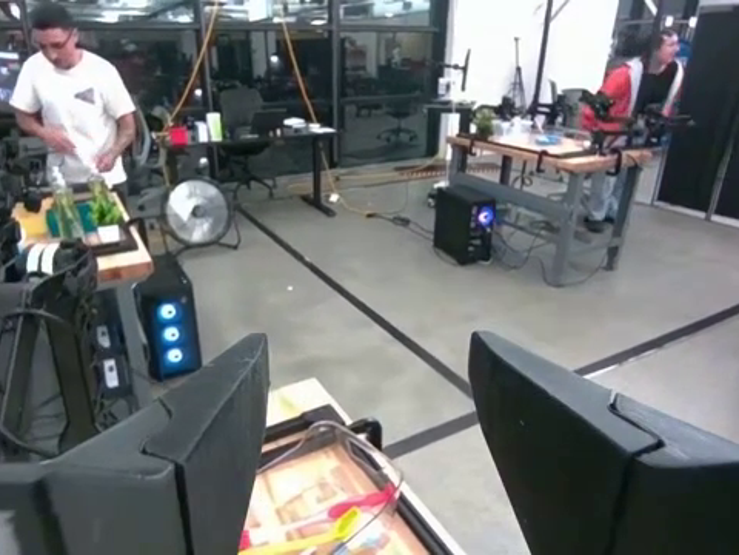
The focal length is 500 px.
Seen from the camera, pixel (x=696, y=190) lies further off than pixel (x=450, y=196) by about 1.07 m.
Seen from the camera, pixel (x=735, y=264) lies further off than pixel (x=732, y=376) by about 1.28 m.
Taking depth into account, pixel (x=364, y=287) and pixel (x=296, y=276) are 0.50 m apart.
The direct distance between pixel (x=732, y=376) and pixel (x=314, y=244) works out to 2.75 m.
